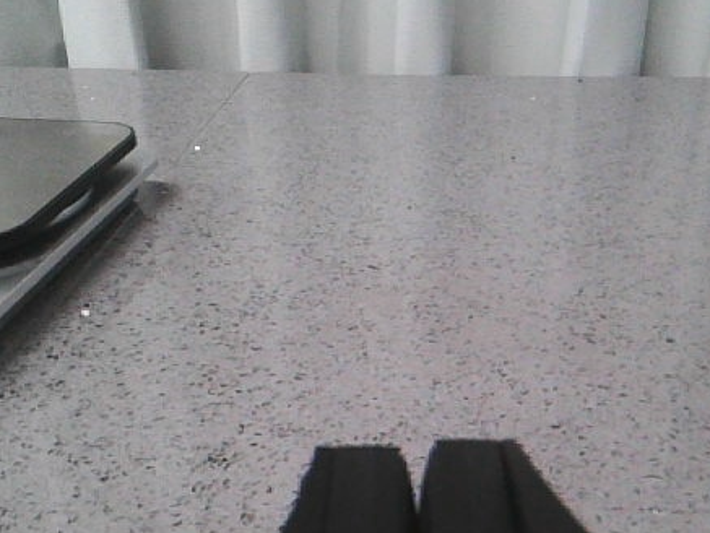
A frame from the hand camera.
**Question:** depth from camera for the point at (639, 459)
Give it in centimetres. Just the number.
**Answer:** 23.5

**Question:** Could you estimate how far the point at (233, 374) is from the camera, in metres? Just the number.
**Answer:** 0.280

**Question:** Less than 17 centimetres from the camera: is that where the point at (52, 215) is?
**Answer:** No

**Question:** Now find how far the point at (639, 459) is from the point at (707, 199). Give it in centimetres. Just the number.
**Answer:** 22.8

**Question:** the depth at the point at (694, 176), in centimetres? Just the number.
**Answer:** 45.0

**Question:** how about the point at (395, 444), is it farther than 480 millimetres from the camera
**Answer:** No

